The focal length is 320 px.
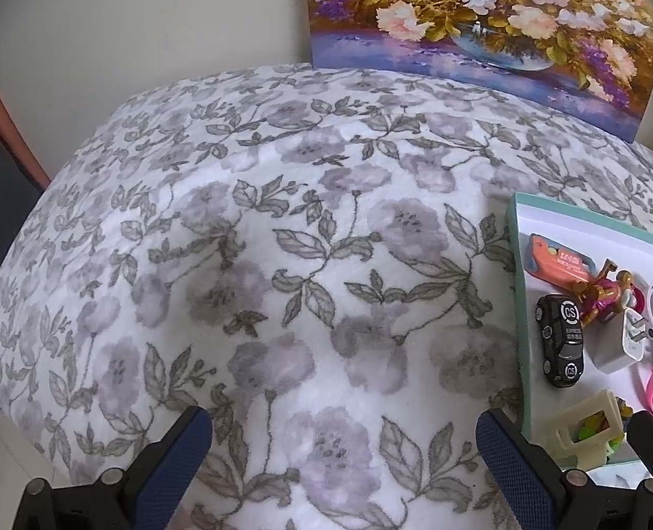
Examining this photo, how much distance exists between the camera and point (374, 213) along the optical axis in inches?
11.24

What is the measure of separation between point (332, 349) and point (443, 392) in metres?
0.085

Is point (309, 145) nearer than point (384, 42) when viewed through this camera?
Yes

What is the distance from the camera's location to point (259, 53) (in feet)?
1.687

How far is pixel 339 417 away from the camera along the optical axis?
0.195 metres

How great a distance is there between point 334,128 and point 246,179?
0.114m

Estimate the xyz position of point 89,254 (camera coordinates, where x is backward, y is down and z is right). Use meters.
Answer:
(-0.316, -0.026, -0.293)

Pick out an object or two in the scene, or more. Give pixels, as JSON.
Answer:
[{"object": "cream plastic lattice cage", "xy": [587, 432]}]

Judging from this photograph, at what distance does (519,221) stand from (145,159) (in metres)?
0.487

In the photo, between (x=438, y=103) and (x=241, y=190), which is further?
(x=438, y=103)

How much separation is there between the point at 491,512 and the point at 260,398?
184mm

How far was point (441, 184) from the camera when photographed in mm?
299

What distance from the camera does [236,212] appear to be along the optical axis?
0.307 meters

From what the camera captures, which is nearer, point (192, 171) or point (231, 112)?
point (192, 171)

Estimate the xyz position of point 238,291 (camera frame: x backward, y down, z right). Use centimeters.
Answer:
(-25.8, 2.1, -7.4)

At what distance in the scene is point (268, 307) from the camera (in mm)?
247

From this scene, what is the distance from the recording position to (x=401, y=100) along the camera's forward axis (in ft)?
1.289

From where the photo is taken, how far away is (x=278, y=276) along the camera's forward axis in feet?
0.858
